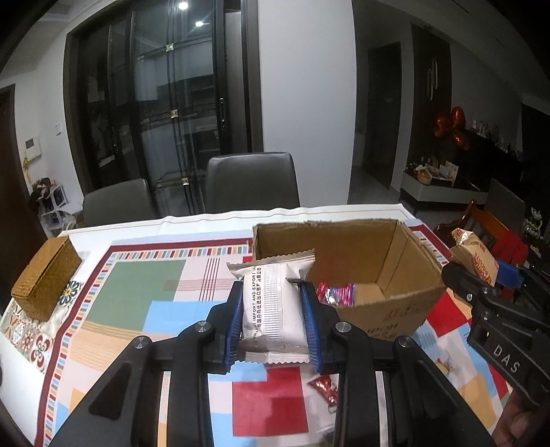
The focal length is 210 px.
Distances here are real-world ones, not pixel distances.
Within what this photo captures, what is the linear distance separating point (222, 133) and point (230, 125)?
0.073 meters

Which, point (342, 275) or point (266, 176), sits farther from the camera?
point (266, 176)

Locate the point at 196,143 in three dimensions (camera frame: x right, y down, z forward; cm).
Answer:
(-51.6, -61.0, 128.1)

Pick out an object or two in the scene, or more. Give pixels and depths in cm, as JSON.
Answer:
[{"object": "counter", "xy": [138, 285], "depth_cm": 38.9}, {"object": "pink wrapper", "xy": [335, 294], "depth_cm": 33.0}, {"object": "white snack packet", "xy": [272, 303], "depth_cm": 9.2}]

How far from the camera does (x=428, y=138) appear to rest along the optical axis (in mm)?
1803

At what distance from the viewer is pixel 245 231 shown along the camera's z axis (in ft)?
1.805

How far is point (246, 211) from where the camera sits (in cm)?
63.6

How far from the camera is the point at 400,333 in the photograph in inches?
9.01

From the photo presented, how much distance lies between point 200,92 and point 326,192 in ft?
3.579

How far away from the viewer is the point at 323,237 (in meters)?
0.304

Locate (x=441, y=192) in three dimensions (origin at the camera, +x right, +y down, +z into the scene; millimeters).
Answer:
(1895, -465, 1784)

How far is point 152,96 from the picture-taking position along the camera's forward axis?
1.035 meters

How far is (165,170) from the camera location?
137.0 centimetres

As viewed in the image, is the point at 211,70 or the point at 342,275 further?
the point at 211,70

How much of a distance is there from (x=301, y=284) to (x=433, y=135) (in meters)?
2.795

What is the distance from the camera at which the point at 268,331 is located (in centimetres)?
8.5

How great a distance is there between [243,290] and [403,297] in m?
0.167

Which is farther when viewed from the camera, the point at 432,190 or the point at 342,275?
the point at 432,190
